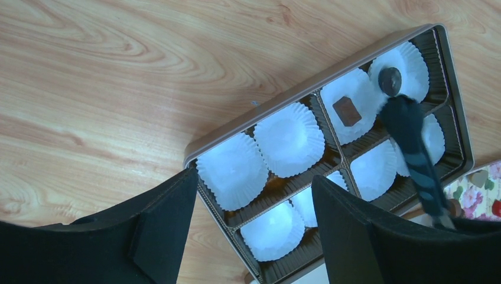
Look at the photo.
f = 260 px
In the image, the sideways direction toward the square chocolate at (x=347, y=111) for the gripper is right.
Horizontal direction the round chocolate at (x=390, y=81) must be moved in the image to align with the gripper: left.
